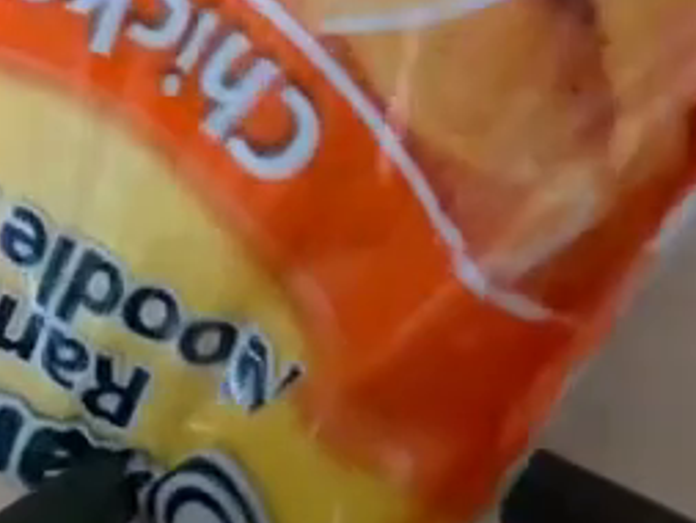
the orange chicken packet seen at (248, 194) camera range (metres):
0.087
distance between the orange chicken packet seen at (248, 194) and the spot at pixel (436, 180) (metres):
0.018
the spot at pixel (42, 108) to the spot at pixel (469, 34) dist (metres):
0.044
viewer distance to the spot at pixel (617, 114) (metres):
0.083
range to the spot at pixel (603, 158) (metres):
0.083
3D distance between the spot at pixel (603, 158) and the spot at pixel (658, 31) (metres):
0.012
